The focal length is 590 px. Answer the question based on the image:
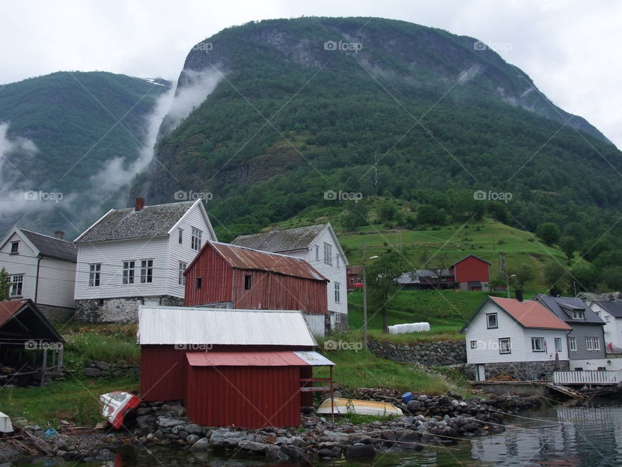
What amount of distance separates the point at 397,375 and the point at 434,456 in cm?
1562

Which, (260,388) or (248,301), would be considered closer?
(260,388)

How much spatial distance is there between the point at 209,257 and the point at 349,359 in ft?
38.0

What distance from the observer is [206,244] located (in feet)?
131

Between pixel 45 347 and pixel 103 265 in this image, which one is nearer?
pixel 45 347

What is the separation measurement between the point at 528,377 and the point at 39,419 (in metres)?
36.9

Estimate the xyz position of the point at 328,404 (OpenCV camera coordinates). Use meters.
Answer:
(0.90, 8.56, 29.34)

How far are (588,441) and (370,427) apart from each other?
30.8 ft

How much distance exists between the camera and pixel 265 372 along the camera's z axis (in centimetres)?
2688

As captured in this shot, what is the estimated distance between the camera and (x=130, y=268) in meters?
43.0

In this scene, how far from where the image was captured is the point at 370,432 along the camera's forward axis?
25.6m

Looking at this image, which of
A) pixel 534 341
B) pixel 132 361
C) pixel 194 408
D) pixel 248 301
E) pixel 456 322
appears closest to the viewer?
pixel 194 408

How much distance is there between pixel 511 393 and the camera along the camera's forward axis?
42942mm

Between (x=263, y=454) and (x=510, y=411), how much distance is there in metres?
20.0

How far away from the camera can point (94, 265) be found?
43.9m

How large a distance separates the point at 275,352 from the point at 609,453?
15232 millimetres

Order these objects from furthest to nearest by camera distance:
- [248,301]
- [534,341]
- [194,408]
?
[534,341] > [248,301] > [194,408]

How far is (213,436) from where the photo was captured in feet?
79.0

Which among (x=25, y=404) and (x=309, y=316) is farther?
(x=309, y=316)

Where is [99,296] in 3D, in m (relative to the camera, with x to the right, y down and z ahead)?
(-15.39, 4.61, 43.30)

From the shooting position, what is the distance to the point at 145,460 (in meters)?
21.8

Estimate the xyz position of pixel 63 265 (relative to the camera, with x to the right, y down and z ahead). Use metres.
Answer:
(-18.85, 2.45, 45.59)

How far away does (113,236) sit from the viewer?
43991 millimetres
